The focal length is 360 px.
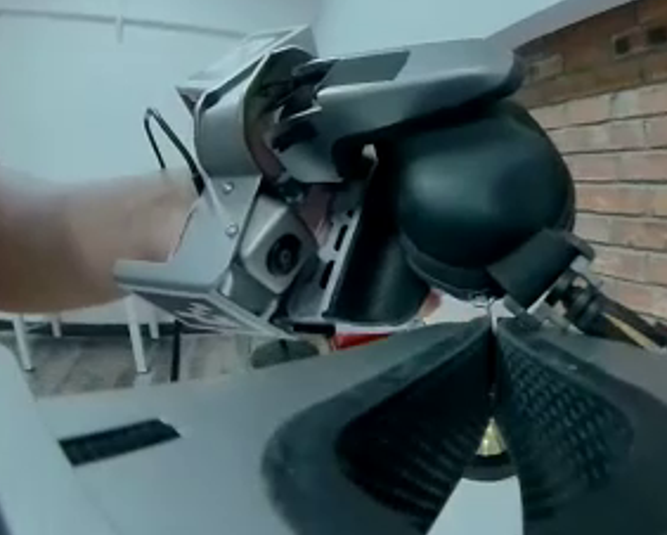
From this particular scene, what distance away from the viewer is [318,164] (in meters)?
0.16

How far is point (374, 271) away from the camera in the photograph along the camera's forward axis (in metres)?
0.18

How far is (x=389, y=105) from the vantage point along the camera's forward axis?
0.12 metres

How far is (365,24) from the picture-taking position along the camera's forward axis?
1344 millimetres

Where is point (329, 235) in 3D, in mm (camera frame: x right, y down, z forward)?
(-2, -15, 180)

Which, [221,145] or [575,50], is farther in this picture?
[575,50]

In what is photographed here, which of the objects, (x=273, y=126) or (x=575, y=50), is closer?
(x=273, y=126)

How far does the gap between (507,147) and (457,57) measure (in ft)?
0.12

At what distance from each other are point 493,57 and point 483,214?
56 mm

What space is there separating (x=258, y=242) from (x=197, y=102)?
2.78 inches

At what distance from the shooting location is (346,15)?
165.9cm

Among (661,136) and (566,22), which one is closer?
(661,136)

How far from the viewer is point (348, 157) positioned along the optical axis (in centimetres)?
15.5

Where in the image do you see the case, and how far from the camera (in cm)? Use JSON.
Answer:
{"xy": [481, 192], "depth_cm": 10.6}

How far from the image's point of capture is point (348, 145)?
0.14 metres

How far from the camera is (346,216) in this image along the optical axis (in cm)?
17.5

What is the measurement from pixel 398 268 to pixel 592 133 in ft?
1.94

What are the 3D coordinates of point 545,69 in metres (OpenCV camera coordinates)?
(0.428, -0.411, 0.585)
